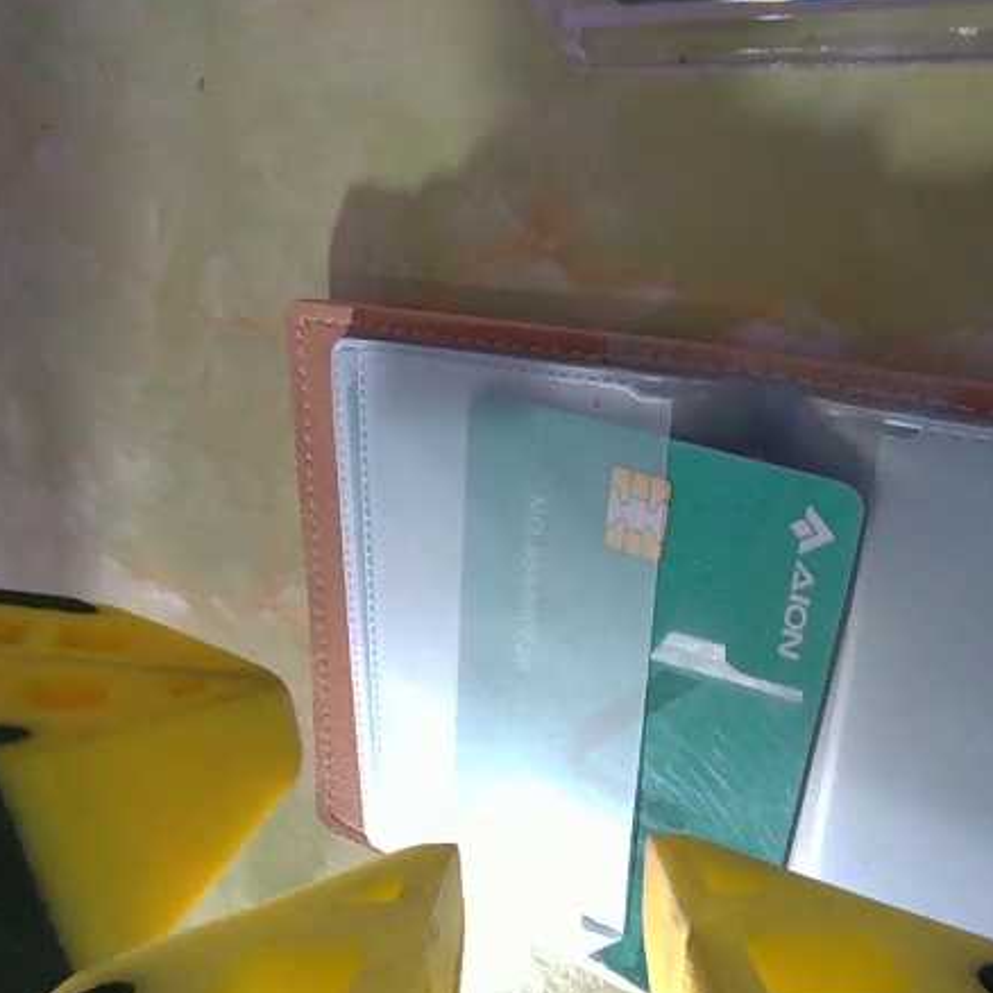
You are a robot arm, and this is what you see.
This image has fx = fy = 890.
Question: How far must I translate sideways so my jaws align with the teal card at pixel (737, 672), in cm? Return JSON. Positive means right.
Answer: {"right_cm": 2.3}

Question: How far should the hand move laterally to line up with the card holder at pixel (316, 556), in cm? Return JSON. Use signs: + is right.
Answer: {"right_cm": -4.3}

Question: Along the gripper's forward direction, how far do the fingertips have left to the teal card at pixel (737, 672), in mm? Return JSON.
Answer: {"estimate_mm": 22}

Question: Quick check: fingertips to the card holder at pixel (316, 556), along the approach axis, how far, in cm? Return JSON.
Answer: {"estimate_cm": 8.0}

